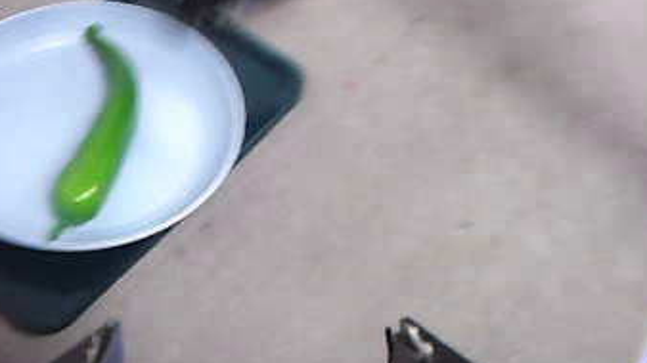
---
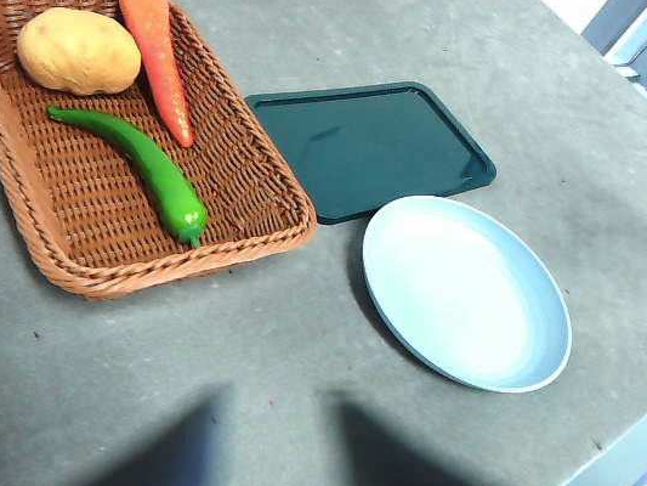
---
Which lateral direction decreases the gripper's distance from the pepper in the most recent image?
left
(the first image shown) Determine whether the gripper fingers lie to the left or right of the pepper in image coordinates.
right
